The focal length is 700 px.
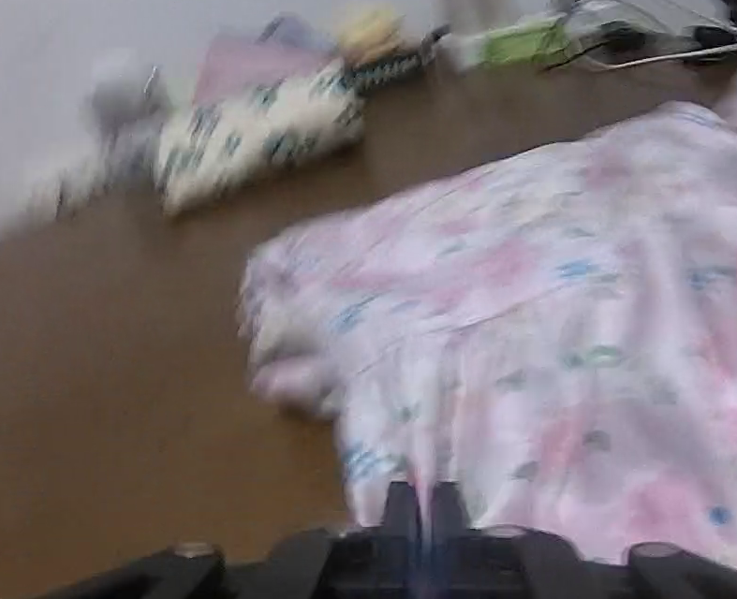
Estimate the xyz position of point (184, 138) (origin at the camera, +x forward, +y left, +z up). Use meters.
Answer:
(0.528, 0.147, 0.128)

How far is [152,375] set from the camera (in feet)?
0.956

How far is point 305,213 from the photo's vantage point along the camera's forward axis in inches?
16.49

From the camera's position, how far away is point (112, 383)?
297 mm

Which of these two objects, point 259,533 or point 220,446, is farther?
point 220,446

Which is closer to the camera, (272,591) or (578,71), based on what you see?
(272,591)

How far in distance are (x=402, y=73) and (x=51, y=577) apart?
623 millimetres

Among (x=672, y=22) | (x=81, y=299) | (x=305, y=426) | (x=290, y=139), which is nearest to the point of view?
(x=305, y=426)

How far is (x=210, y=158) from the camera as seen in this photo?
507 mm

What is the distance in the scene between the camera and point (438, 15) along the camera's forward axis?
0.777 meters

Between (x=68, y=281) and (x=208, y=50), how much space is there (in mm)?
382

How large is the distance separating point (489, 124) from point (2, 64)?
1.829 feet

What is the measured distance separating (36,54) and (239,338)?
0.582 metres

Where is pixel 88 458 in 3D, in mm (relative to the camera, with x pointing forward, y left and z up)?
(246, 108, -59)

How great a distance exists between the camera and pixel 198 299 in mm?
352

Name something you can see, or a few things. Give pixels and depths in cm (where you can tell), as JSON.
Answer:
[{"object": "brown worktop", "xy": [48, 408], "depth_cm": 29.3}, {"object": "floral garment", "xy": [610, 333]}]

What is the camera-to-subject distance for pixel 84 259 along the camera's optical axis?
0.494 metres

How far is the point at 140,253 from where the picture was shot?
0.461 m
